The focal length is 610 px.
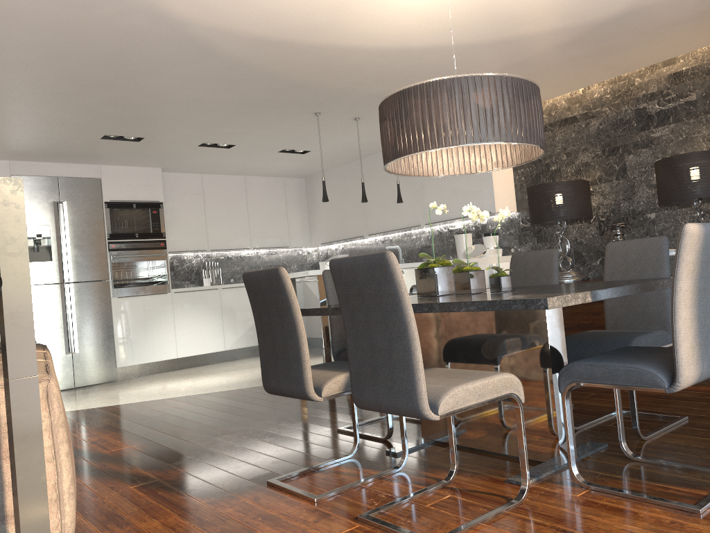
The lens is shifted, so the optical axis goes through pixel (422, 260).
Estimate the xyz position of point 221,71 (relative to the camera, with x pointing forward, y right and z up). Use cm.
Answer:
(446, -147, 138)

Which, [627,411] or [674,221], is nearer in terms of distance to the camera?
[627,411]

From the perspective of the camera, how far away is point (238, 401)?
4.95m

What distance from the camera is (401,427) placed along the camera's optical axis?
2.82 metres

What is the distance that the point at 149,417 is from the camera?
4624mm

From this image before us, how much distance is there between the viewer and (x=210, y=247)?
8117 millimetres

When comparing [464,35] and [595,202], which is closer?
[464,35]

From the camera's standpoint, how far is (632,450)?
9.05ft

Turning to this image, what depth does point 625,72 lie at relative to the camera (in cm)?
542

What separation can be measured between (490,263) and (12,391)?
4.96 metres

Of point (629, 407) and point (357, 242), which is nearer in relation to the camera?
point (629, 407)

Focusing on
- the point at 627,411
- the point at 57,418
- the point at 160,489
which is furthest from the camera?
the point at 627,411

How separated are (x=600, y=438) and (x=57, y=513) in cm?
229

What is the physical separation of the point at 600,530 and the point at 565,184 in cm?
401

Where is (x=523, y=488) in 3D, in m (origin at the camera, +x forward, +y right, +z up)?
(2.28, 0.38, -0.85)

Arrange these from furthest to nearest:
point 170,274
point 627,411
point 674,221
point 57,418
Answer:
point 170,274
point 674,221
point 627,411
point 57,418

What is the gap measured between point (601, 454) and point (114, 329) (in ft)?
20.0

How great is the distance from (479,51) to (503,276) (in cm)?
237

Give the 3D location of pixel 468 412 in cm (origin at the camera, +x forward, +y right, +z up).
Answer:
(299, 23, -74)

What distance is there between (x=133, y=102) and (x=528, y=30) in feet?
10.5

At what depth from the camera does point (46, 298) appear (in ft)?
21.6

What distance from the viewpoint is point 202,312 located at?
25.3 ft

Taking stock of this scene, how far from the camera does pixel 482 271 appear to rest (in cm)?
302
